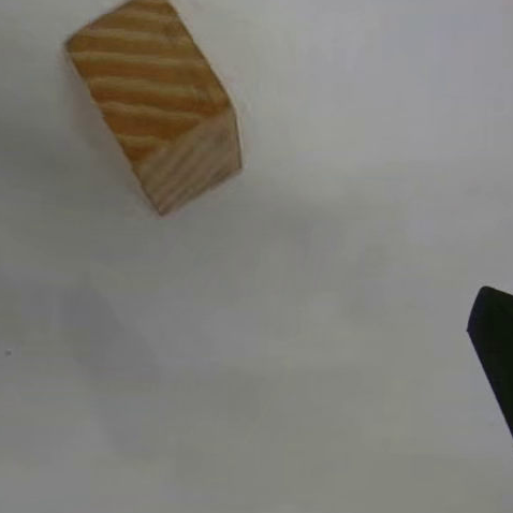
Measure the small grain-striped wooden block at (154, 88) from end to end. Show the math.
Real size ≈ 4.6 cm
Edge pixels: (111, 12), (211, 187)
Apparent size = √((211 - 111)² + (187 - 12)²) = 202 px
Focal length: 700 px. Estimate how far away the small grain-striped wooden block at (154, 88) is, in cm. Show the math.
Distance from the camera = focal length × real size / apparent size = 700 × 4.6 / 202 = 15.9 cm
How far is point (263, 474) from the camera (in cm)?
22.8
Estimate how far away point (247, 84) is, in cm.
16.6
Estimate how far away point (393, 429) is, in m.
0.23
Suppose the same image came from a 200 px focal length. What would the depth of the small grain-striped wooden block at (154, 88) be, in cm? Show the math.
Distance from the camera = focal length × real size / apparent size = 200 × 4.6 / 202 = 4.6 cm
